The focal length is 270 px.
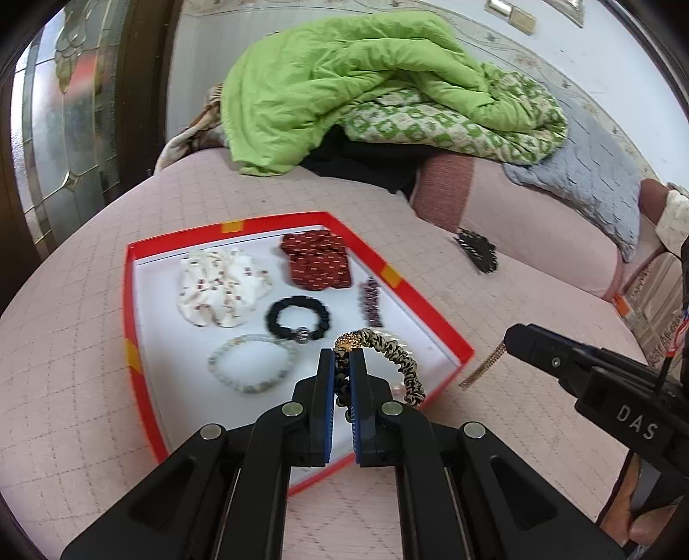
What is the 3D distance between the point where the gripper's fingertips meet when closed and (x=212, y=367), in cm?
11.1

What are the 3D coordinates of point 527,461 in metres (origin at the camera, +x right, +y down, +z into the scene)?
(0.183, 0.171, 0.170)

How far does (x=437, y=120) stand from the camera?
1.442 ft

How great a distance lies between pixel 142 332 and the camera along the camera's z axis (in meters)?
0.18

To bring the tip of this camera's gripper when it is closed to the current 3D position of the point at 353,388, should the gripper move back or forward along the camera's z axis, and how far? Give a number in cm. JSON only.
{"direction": "back", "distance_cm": 3.9}

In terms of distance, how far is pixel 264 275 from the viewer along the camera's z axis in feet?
0.74

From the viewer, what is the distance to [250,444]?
0.201 ft

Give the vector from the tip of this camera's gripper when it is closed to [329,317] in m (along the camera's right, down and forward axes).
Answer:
(-0.011, -0.009, 0.108)

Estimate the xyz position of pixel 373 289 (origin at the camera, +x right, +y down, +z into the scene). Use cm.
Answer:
(3.3, 0.1, 27.9)

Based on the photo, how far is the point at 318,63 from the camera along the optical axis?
396 mm

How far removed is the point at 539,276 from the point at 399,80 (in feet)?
1.82

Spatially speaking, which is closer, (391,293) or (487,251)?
(391,293)

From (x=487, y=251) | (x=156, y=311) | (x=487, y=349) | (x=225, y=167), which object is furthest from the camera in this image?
(x=225, y=167)

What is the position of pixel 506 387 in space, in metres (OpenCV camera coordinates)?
(0.183, 0.110, 0.239)

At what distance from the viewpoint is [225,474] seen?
58 millimetres

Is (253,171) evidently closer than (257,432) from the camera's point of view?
No

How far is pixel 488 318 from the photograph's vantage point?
32.1cm

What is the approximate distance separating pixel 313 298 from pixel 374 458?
0.624 ft

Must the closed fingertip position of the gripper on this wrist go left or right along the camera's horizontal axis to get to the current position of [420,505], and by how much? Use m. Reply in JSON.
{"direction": "right", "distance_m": 0.017}

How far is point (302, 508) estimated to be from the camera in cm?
12.3

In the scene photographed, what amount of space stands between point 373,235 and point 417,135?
0.26 m

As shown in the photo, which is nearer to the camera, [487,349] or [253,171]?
[487,349]

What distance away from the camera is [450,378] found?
20.6cm

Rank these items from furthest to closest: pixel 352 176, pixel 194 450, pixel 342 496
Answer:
pixel 352 176 > pixel 342 496 > pixel 194 450

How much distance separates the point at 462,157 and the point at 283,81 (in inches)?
15.99

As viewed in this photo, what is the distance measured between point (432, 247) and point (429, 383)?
0.892ft

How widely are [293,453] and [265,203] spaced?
0.38 m
